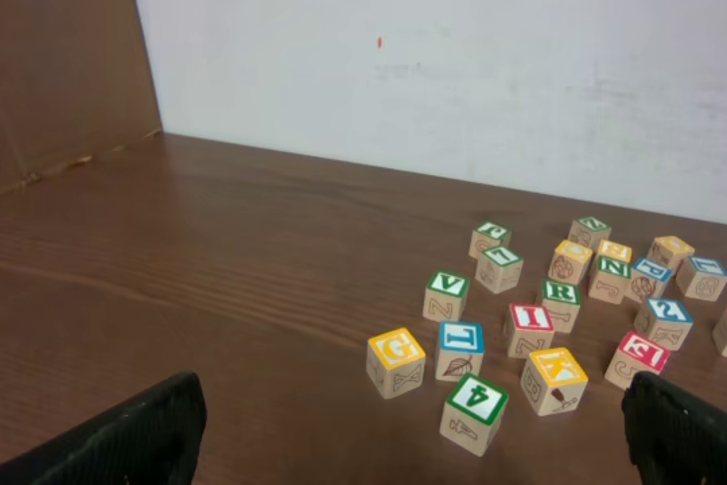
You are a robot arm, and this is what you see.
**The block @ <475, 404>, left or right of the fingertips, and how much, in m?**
0.039 m to the right

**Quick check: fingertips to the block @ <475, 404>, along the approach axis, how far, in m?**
About 0.120 m

